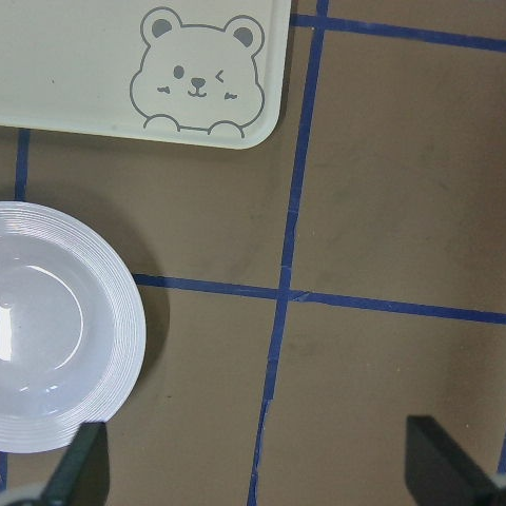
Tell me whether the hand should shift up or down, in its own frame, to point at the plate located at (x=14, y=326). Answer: The gripper should go down.
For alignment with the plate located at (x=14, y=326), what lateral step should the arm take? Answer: It comes to 19.8 centimetres to the left.
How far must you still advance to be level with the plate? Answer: 28.3 centimetres from the fingertips.
